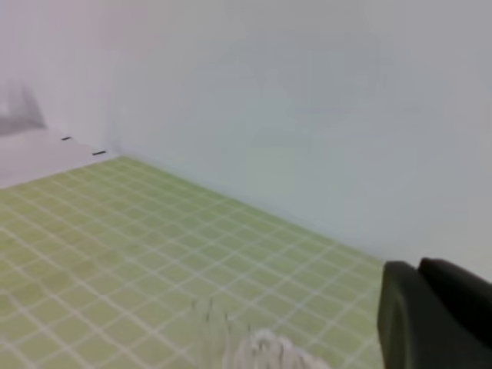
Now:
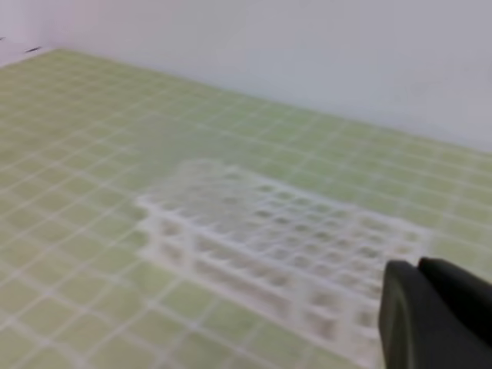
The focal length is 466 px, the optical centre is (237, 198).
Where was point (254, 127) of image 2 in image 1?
[327, 280]
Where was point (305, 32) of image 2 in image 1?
[392, 185]
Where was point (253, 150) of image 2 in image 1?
[326, 313]
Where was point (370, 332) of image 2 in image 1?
out of view
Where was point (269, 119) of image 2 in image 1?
[344, 272]
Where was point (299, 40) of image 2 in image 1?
[385, 192]
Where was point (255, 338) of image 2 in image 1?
out of view
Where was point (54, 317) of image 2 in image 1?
out of view
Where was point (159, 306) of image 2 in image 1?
out of view
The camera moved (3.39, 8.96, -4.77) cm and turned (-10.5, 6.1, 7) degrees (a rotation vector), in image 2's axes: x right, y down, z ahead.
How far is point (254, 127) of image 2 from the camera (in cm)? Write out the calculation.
Match in image 1: (327, 280)
Lens distortion: small
Corrected for the turn = (327, 280) rotated by (10.5, -6.1, -7) degrees = (279, 185)
Disparity in y = 185 - 127 = 58 px
Pixels from centre = 185 - 198 = -13 px
Depth = (focal length * move down - pixels from centre * move ahead) / disparity = (466 * 8.96 - (-13) * (-4.77)) / 58 = (4175.36 - 62.01) / 58 = 4113.35 / 58 = 70.9 cm
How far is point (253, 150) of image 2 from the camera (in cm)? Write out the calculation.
Match in image 1: (326, 313)
Lens distortion: small
Corrected for the turn = (326, 313) rotated by (10.5, -6.1, -7) degrees = (281, 216)
Disparity in y = 216 - 150 = 66 px
Pixels from centre = 216 - 198 = 18 px
Depth = (focal length * move down - pixels from centre * move ahead) / disparity = (466 * 8.96 - 18 * (-4.77)) / 66 = (4175.36 - (-85.86)) / 66 = 4261.22 / 66 = 64.6 cm
